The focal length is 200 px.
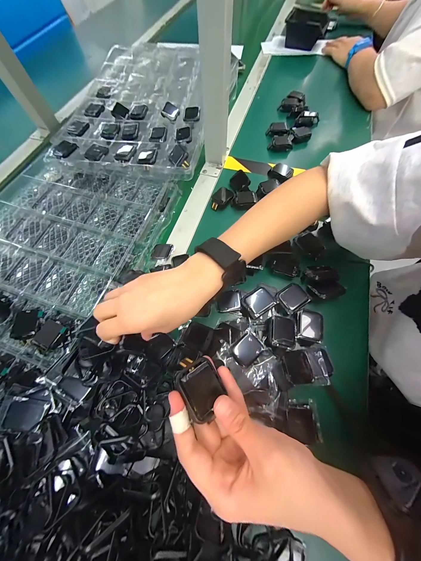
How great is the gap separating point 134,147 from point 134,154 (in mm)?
19

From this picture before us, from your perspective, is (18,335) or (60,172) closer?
(18,335)

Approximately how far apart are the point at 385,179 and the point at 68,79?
5.760 ft

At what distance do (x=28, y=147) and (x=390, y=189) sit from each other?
2.357 ft

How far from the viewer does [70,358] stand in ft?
0.793

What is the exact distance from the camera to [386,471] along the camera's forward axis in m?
0.166

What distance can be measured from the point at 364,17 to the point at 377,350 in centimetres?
113.4

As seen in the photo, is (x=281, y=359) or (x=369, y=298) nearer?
(x=281, y=359)

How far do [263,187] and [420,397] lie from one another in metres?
0.360

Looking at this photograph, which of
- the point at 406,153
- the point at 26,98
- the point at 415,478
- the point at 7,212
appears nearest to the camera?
the point at 415,478

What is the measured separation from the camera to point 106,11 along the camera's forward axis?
905 mm

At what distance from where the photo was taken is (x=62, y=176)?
39.4 cm

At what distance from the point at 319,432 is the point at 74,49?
176.0 centimetres

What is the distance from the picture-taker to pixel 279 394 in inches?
9.75

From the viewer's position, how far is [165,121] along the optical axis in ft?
1.423

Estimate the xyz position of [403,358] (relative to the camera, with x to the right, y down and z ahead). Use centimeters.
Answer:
(20.4, 8.3, 21.0)

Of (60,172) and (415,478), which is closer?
(415,478)

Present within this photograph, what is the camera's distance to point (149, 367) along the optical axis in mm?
268

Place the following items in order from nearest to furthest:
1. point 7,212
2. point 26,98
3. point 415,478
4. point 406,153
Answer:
point 415,478 → point 406,153 → point 7,212 → point 26,98

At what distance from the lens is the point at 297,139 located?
0.447 meters

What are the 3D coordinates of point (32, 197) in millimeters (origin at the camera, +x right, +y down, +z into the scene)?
(-345, -161, 384)

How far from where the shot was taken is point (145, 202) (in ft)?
1.233

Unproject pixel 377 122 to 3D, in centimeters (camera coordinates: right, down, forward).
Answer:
(50.8, -48.2, 60.5)
